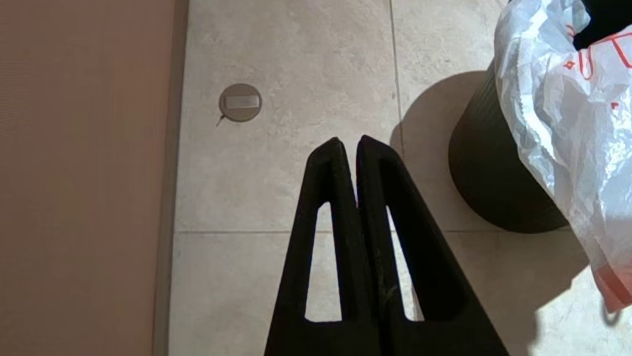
Question: Please report the distance between the lens and point column 359, row 97. Roughly is fine.
Answer: ~79 cm

Question: How far does point column 605, row 251 lie from the point of view of this shot? Roughly is fine.
Answer: ~36 cm

Question: How far apart are point column 276, row 184 and point column 359, row 97 in real space, point to point? Roughly is fine.
Answer: ~18 cm

Question: how far point column 173, row 165 from point column 605, row 251
Roughly is fine.
Answer: ~50 cm

Question: how far is point column 377, row 117 from point column 187, row 349 in real life
Roughly is fine.
Answer: ~40 cm

Question: Is distance camera to point column 276, row 184 smaller than 39 cm?
Answer: No

Question: Please report the distance between the lens and point column 187, row 349. Roughly is fine.
Answer: ~63 cm

